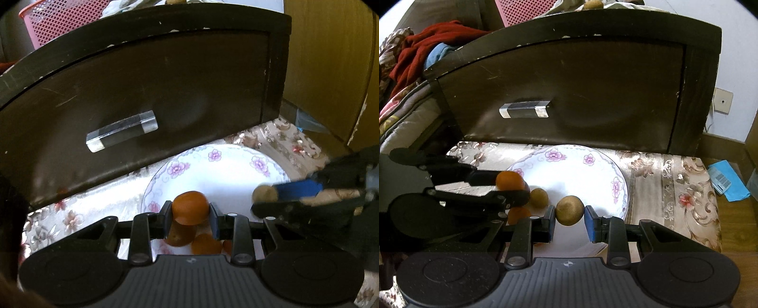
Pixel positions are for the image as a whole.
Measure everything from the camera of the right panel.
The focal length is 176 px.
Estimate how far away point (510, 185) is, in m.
0.18
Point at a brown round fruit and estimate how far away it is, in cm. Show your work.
Location: (569, 210)
Opposite edges: (569, 195), (569, 226)
Size in the image = 226 - 195 = 31 px
Actual size ≈ 2.4 cm
Distance from the camera = focal length × actual size / size in the image = 176 × 2.4 / 31 = 13.6 cm
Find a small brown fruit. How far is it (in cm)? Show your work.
Location: (538, 197)
Opposite edges: (537, 208), (541, 188)
Size in the image = √((541 - 537)² + (208 - 188)²) = 20 px
Actual size ≈ 2.7 cm
Distance from the camera = focal length × actual size / size in the image = 176 × 2.7 / 20 = 23.8 cm
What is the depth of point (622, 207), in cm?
17.9
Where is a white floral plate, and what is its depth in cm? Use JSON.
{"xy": [580, 170], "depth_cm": 25.4}
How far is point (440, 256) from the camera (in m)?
0.05
